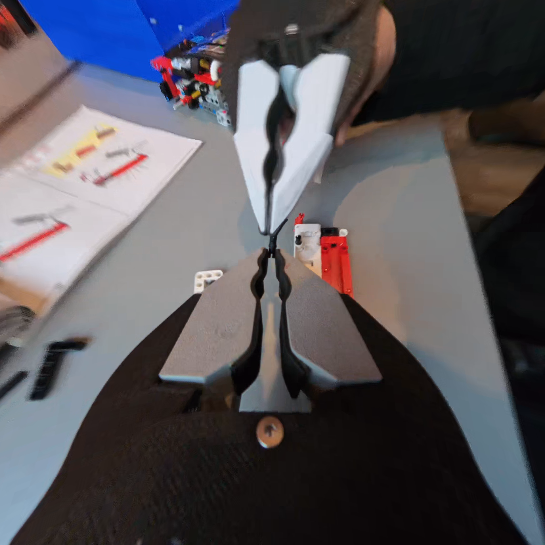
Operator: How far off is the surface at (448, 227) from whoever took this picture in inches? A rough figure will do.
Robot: 9 in.
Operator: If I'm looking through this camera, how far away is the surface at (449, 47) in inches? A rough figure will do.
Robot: 7 in.
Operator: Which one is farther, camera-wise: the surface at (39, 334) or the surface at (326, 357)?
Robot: The surface at (39, 334).
